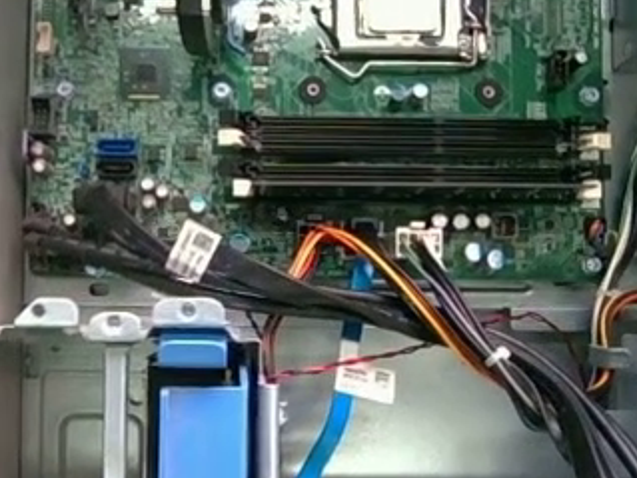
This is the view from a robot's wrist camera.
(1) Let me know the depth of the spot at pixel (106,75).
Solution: About 0.331 m.
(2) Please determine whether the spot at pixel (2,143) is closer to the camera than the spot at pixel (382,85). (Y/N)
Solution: Y.
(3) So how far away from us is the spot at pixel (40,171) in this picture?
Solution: About 0.314 m.
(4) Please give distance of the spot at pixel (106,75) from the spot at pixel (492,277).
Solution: About 0.183 m.
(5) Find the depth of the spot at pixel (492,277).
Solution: About 0.342 m.
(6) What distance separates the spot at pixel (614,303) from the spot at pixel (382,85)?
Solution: About 0.129 m.
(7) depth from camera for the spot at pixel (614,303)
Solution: About 0.325 m.
